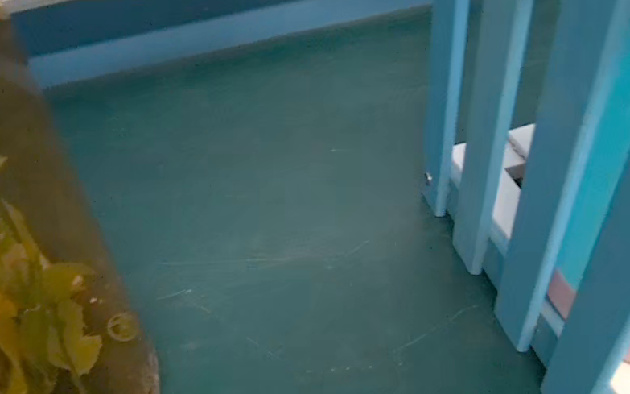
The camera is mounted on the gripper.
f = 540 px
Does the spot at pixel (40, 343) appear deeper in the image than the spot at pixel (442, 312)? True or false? false
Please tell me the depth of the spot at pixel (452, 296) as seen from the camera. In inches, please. about 9.0 inches
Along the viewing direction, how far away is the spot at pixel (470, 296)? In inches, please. about 9.0 inches
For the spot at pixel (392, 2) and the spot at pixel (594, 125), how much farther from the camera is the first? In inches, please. about 10.3 inches
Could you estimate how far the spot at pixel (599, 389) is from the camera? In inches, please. about 6.5 inches
